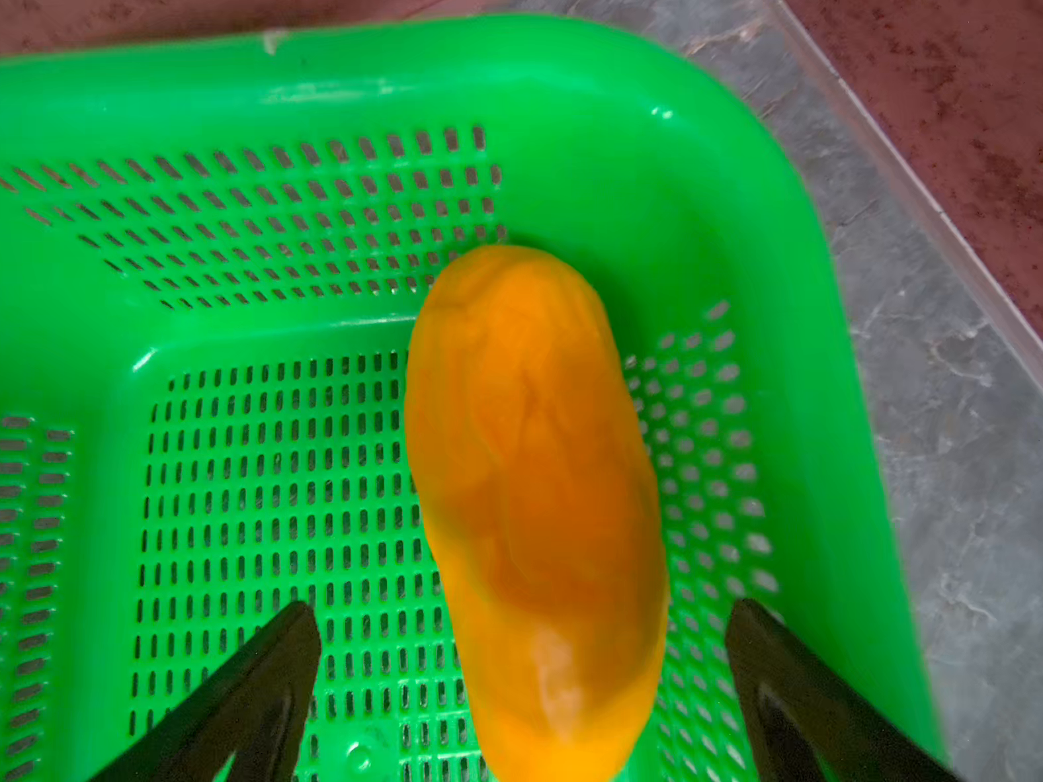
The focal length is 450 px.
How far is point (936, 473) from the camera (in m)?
0.18
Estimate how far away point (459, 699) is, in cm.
16.5
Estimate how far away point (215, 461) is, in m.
0.18
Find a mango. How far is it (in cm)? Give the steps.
Pixel: (534, 504)
Edges: (428, 542), (657, 487)
Size in pixels = √((657 − 428)² + (542 − 487)²) = 236 px
True size ≈ 6.4 cm
Distance from the camera = focal length × true size ÷ size in pixels = 450 × 6.4 ÷ 236 = 12.2 cm
